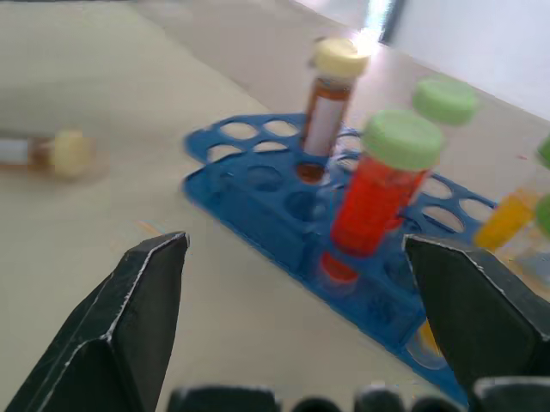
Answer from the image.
Subtracting the depth of pixel (441, 109) from that of pixel (233, 224) gives 0.059 meters.
In this image, the depth of pixel (457, 366) is roughly 0.077 meters.
Between pixel (233, 224) and pixel (421, 259), the distance is 0.163 meters.
Seen from the camera, pixel (421, 259) lies at a depth of 0.092 meters.
The camera is separated from pixel (405, 154) by 0.146 meters.
